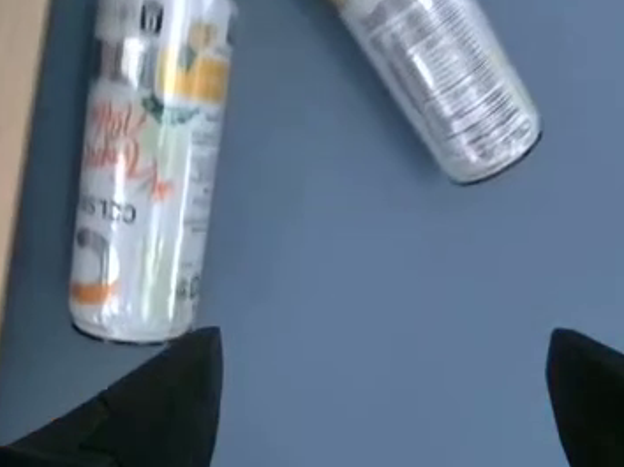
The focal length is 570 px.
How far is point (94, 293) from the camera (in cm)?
24.4
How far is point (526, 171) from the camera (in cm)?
35.2
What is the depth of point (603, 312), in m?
0.401
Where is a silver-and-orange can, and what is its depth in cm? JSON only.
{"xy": [145, 148], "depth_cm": 23.2}
